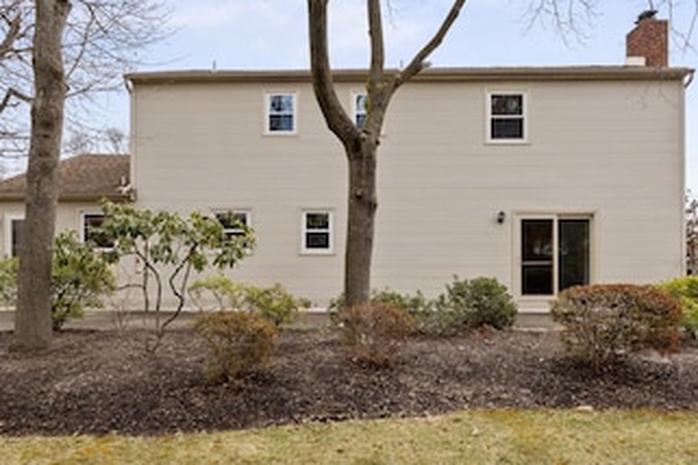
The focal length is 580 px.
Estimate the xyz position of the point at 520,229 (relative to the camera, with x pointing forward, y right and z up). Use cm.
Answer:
(1291, 379, 2)

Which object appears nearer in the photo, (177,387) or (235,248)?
(177,387)

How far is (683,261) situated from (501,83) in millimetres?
5506

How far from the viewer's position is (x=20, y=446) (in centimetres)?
404

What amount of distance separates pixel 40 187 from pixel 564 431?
615cm

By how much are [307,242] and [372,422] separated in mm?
8832

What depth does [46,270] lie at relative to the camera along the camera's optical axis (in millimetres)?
6809

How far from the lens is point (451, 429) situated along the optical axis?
4.29 m

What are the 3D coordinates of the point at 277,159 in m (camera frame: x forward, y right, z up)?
(13.21, -1.59, 1.57)

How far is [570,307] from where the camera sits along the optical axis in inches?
221

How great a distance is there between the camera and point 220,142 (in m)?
13.3

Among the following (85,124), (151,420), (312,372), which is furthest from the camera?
(85,124)

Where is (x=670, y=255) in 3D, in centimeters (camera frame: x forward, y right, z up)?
(1254, 691, -54)

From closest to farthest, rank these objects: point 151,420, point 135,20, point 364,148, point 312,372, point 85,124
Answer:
point 151,420, point 312,372, point 364,148, point 135,20, point 85,124

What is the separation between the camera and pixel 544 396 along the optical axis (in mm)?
5073

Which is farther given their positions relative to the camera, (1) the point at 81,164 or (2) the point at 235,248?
(1) the point at 81,164

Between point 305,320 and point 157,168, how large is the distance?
16.6 ft

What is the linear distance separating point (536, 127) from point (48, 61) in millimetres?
9686

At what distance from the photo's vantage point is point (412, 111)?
43.3 ft

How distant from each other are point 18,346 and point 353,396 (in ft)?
13.7

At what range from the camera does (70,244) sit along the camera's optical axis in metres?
7.25

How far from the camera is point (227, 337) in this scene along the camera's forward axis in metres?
4.93

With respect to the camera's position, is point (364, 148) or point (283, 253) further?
point (283, 253)
